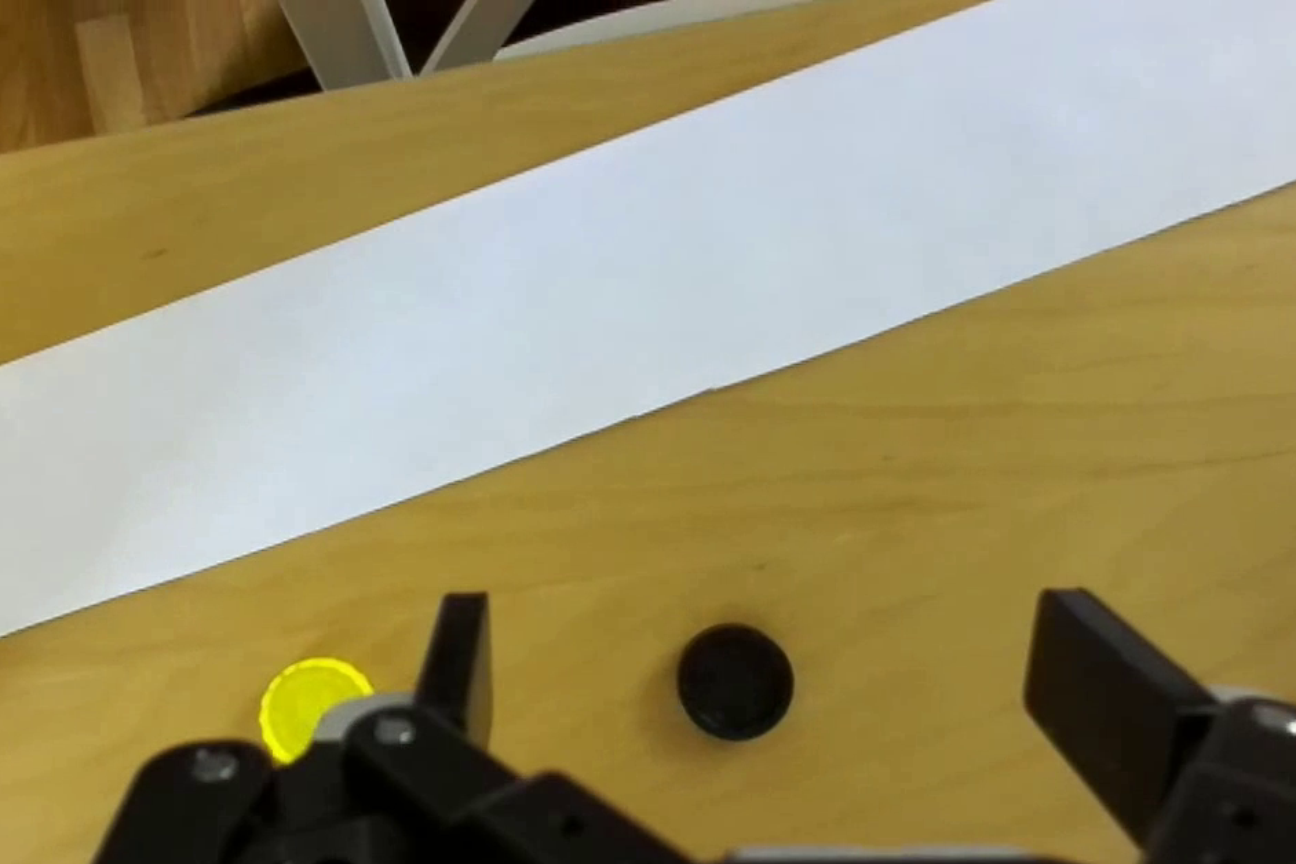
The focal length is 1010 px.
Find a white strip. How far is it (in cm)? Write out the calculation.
Pixel: (1039, 128)
Opposite edges: (469, 194), (560, 442)
Size in pixels = √((560 − 469)² + (442 − 194)²) = 264 px
Actual size ≈ 7.4 cm
Depth = focal length × actual size / size in pixels = 1010 × 7.4 / 264 = 28.3 cm
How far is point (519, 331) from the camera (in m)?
0.281
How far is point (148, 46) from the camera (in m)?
1.069
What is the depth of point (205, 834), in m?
0.096
